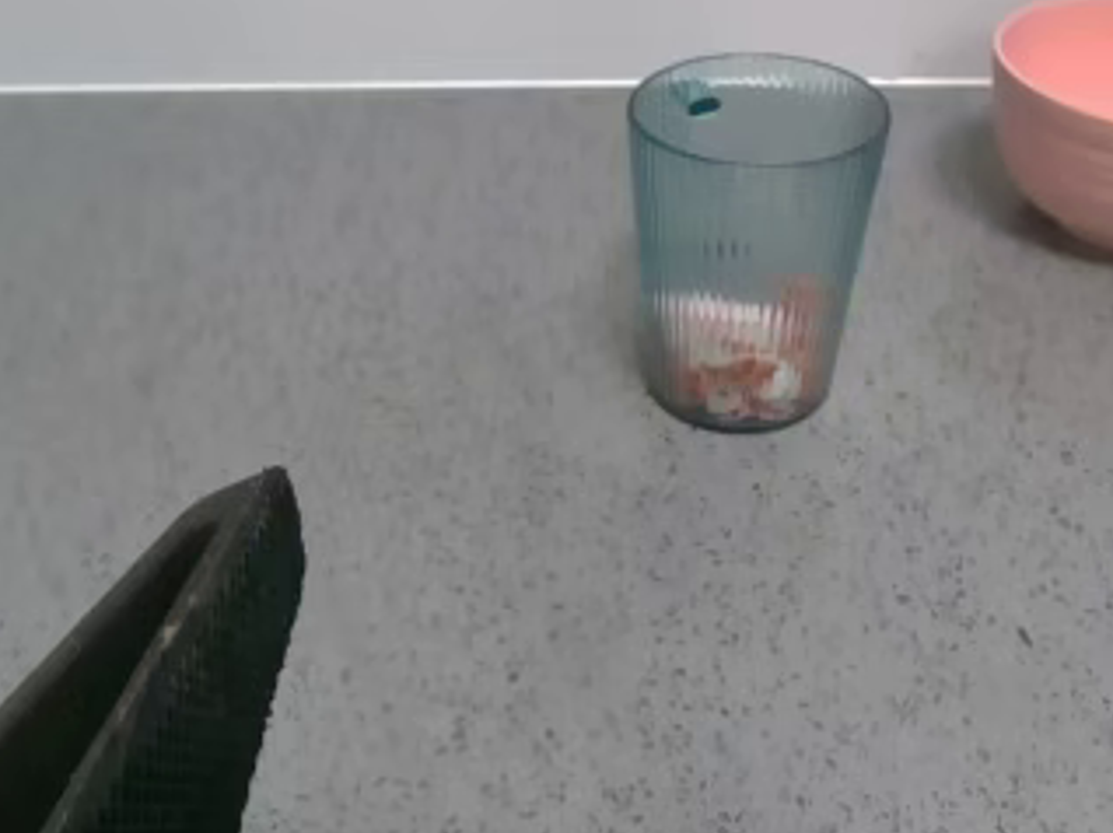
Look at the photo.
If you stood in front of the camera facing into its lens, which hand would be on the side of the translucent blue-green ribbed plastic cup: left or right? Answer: Left
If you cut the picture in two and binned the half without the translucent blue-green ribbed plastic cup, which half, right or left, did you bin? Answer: Left
